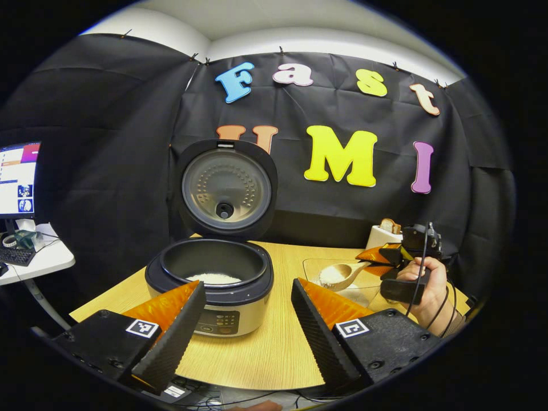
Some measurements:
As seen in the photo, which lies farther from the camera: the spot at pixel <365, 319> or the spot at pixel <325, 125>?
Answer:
the spot at pixel <325, 125>
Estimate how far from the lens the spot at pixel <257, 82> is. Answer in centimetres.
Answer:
78.6 centimetres
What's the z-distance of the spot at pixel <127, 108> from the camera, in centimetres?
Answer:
54.6 centimetres
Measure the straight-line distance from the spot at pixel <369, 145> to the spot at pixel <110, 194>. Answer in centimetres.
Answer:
121.9 centimetres
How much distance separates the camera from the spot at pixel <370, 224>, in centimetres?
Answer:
77.1 centimetres
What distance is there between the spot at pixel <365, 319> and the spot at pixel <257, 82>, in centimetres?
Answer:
111.2 centimetres
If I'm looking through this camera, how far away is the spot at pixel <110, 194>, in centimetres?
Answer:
58.5 centimetres
